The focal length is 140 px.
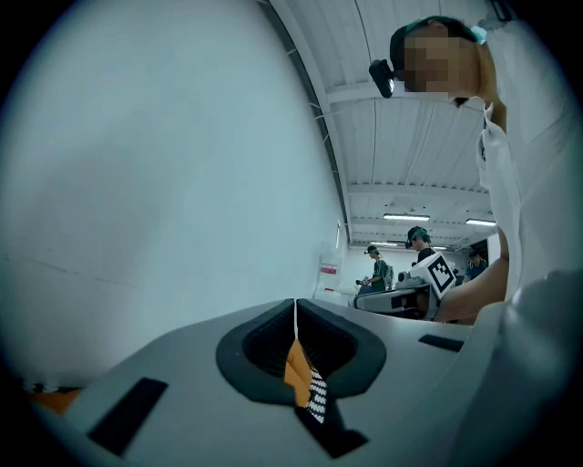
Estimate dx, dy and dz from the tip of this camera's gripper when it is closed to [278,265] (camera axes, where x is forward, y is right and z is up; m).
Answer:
(0.664, -0.091, -0.139)

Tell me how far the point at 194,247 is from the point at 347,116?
1936 mm

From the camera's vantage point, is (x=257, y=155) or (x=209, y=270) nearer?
(x=209, y=270)

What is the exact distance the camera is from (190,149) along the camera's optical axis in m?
0.302

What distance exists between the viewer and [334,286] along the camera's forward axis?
1375 millimetres

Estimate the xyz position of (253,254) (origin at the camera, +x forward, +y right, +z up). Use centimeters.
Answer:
(58.8, -17.2, -9.9)

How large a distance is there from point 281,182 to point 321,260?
104.3cm

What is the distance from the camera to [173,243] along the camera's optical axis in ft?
0.945

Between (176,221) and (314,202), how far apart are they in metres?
1.192

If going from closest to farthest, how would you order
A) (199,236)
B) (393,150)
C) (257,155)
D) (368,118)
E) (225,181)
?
(199,236) < (225,181) < (257,155) < (368,118) < (393,150)

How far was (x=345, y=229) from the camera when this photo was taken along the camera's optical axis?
4.562 metres

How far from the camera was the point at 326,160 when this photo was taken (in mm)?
1758

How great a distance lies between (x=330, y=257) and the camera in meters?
1.493

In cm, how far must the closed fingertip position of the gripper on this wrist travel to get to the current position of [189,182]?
40.8

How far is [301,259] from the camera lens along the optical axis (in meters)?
1.078

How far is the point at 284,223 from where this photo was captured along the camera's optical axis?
0.826 meters

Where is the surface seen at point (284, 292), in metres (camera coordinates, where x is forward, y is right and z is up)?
(0.853, -0.052, -0.391)

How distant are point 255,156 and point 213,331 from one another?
0.644m

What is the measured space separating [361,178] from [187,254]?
274.3 cm

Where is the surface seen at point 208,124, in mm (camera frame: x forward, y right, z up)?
(331, -271, 347)

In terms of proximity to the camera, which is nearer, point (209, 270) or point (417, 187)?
point (209, 270)

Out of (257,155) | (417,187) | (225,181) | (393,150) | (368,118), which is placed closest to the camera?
(225,181)

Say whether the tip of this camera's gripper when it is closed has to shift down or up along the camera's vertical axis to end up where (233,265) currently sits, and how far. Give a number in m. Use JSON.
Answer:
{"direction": "down", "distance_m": 0.072}

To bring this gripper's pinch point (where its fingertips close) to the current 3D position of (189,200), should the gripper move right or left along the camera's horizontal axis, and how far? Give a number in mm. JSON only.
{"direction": "left", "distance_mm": 295}

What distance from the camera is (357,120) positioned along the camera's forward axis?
4.256ft

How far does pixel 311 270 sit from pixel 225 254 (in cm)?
103.4

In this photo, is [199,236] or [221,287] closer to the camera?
[199,236]
